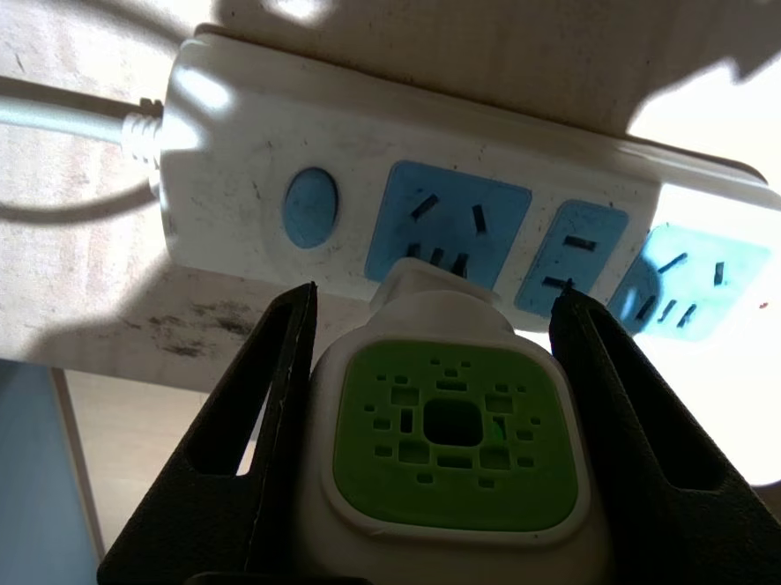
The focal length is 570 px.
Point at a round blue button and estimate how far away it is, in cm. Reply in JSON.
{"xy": [310, 206], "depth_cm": 14.4}
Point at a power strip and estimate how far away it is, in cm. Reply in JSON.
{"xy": [244, 150], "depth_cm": 13.8}
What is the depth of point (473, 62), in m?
0.146
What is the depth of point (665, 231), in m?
0.153
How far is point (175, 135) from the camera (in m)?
0.136
